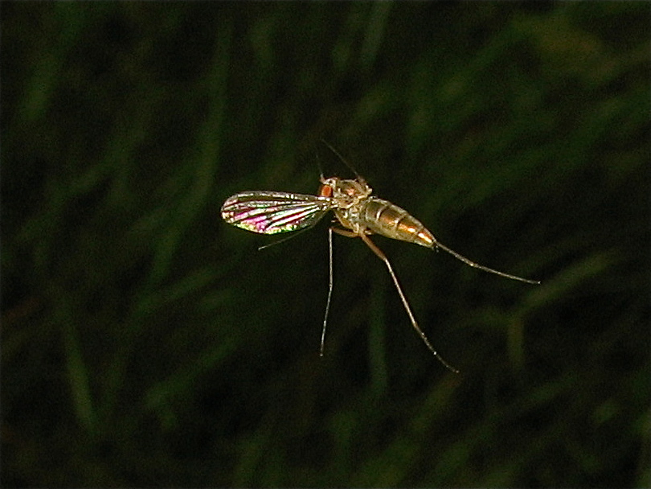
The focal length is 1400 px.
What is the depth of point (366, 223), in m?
0.054
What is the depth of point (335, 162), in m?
0.063
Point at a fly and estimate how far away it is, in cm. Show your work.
Position in the image: (352, 223)
Edges: (239, 192), (538, 281)
Size in the image = sqrt((538 - 239)**2 + (281 - 192)**2) = 312 px
Real size ~ 1.3 cm
Distance from the camera = focal length * real size / size in the image = 1400 * 1.3 / 312 = 5.8 cm
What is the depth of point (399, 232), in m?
0.051
